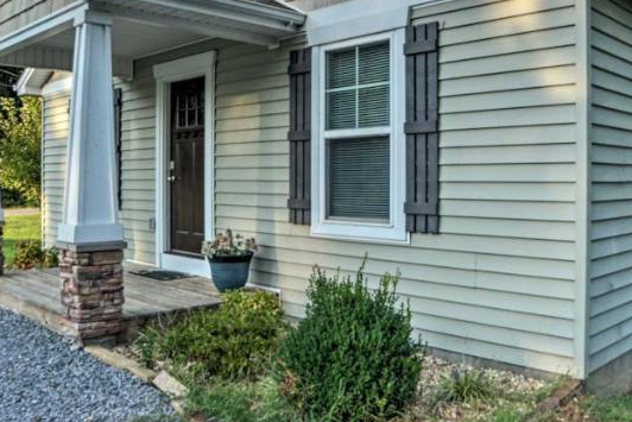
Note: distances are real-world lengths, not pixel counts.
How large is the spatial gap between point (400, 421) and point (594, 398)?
4.37ft

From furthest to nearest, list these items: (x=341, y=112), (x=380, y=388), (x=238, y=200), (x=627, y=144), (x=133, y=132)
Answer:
(x=133, y=132)
(x=238, y=200)
(x=341, y=112)
(x=627, y=144)
(x=380, y=388)

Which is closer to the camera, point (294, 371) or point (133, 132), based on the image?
point (294, 371)

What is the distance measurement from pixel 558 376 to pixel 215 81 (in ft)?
14.9

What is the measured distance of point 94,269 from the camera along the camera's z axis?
5.13 meters

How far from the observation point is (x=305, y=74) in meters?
5.54

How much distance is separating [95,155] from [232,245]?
1.59 m

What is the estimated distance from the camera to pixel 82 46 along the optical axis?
500cm

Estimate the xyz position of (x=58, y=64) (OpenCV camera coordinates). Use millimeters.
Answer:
(-3034, -1787, 7664)

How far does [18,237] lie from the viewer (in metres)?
14.3

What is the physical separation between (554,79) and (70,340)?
4337 mm

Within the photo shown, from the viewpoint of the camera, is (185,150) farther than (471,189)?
Yes

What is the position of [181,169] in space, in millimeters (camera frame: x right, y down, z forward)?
(-1526, -511, 7348)

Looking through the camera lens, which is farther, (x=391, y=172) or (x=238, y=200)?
(x=238, y=200)

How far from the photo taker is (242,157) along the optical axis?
635 centimetres

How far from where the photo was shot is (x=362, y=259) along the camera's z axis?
5.06 meters

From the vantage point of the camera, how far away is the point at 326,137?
212 inches

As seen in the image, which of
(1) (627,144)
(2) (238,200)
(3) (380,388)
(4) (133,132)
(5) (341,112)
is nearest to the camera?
(3) (380,388)

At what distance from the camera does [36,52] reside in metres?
7.33

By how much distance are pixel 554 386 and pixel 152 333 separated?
3189 millimetres

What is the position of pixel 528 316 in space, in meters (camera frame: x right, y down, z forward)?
(1.50, 0.73, 4.13)

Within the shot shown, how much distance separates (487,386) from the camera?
12.7ft

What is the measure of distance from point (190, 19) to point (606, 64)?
3.47 meters
